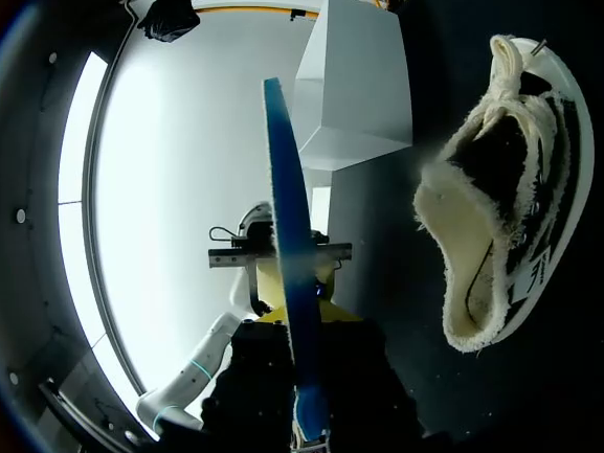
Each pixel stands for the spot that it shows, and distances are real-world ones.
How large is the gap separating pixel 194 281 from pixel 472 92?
1.742 m

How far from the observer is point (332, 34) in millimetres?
234

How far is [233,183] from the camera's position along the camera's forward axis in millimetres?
1413

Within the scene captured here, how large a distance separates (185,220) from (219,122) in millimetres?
706

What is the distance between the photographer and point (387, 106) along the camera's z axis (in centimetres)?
26.5

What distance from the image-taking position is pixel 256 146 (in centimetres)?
138.4

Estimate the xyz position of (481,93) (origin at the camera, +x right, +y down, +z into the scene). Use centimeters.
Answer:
(18.6, -13.9, 14.1)

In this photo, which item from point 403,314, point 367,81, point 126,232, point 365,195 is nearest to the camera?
point 367,81

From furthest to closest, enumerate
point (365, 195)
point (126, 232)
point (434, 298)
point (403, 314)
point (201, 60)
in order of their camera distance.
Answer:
point (126, 232) > point (201, 60) > point (365, 195) > point (403, 314) > point (434, 298)

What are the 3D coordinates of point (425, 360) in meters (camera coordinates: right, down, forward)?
(0.160, 0.178, 0.218)

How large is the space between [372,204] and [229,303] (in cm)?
147.5

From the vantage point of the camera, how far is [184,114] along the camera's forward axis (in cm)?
125.2

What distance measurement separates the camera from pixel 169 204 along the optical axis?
1362 millimetres

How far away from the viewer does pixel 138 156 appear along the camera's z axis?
125.2 cm

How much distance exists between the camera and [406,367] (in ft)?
0.828

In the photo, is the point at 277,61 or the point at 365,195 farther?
the point at 277,61

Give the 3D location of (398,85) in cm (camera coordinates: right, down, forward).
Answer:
(14.5, -21.6, 26.4)

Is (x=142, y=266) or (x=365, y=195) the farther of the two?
(x=142, y=266)

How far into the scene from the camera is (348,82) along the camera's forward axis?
250mm

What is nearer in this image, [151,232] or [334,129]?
[334,129]

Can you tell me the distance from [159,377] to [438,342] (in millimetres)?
2500

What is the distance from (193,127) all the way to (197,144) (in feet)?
0.451

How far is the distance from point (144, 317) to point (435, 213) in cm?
207.0
